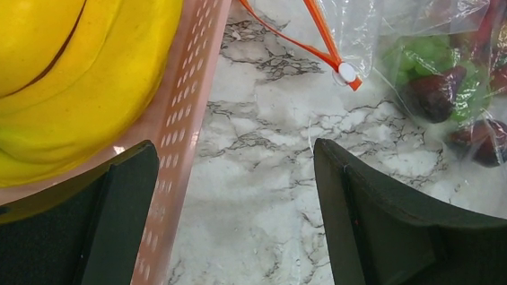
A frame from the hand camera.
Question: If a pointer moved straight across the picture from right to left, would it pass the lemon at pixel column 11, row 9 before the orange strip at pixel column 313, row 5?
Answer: no

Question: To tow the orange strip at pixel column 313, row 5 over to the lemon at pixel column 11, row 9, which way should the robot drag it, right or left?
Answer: left

